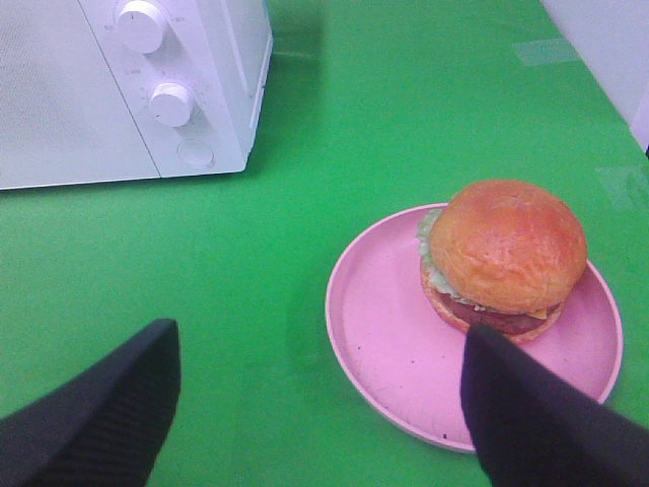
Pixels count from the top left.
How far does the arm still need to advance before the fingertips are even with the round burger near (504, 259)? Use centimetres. 18.3 cm
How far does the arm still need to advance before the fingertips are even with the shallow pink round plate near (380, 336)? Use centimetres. 24.0 cm
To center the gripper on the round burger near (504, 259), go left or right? right
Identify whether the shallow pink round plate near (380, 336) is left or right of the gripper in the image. right
